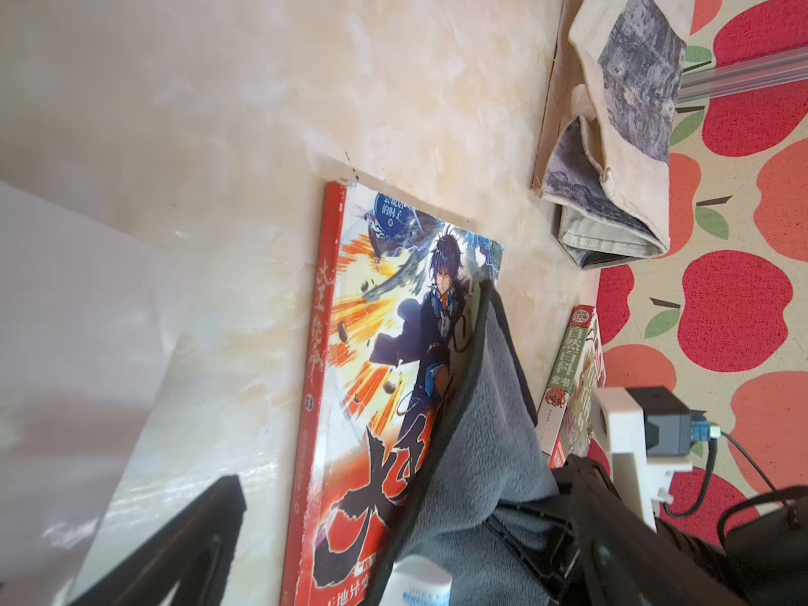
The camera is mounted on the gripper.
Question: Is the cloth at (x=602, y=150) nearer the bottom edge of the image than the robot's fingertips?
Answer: No.

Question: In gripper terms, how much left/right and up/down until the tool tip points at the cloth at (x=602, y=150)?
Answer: 174 millimeters to the right, 61 millimeters up.

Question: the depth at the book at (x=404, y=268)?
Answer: 189 millimeters.

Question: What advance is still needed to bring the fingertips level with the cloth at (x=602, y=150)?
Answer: 260 millimeters.

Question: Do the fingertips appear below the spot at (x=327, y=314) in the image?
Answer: Yes.

